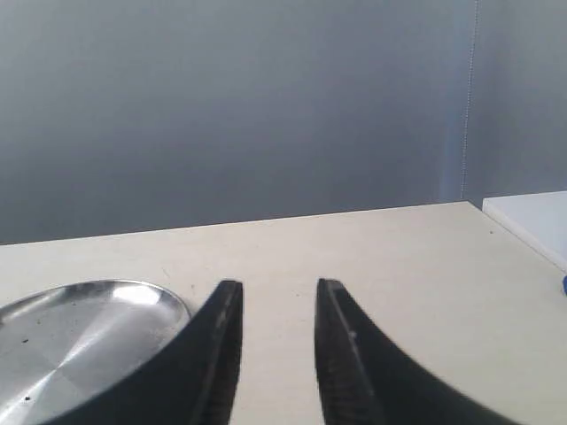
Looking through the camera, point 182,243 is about 64.8 centimetres away.
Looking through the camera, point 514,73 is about 81.0 centimetres away.
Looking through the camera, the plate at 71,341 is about 45.5 centimetres away.
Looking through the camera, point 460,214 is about 67.7 centimetres away.
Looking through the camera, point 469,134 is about 95.2 centimetres away.
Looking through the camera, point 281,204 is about 102.1 centimetres away.
